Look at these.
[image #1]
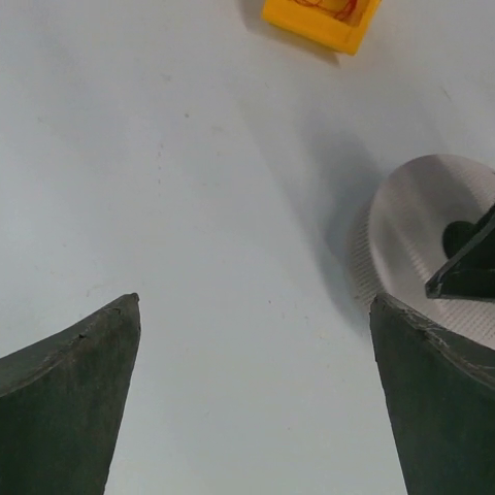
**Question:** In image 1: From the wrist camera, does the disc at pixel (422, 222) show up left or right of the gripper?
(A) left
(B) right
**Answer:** B

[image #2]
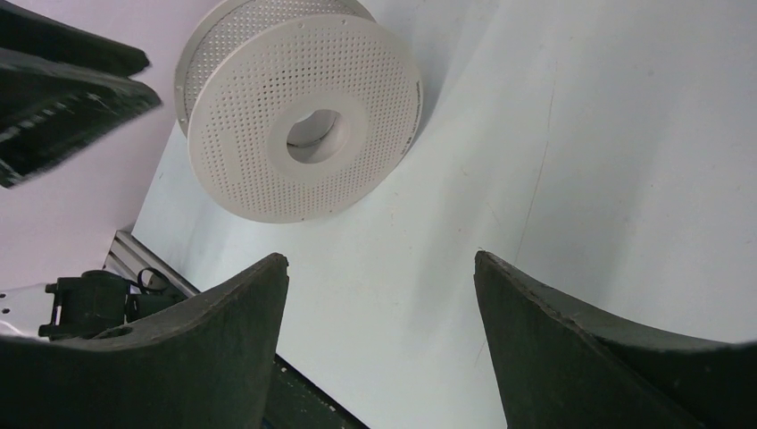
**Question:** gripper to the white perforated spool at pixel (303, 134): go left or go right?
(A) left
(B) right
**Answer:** A

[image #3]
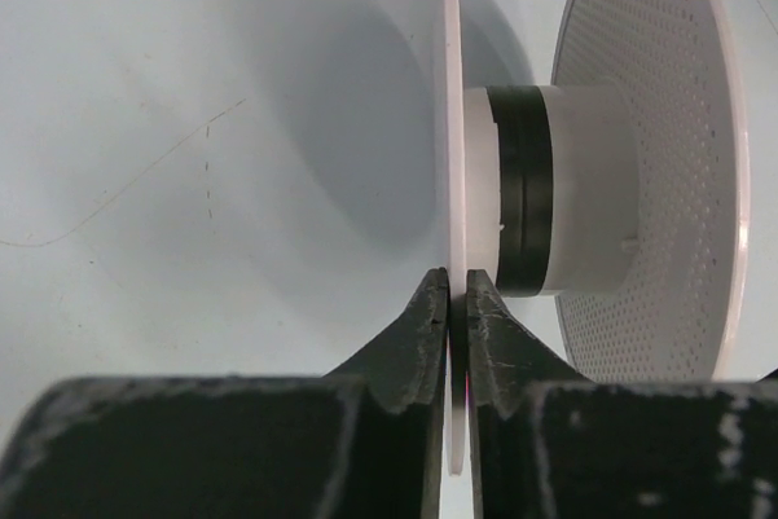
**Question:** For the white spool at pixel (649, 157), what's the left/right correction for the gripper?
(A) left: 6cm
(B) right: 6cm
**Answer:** B

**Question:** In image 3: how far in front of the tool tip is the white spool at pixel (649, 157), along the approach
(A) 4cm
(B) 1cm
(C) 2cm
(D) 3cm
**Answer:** A

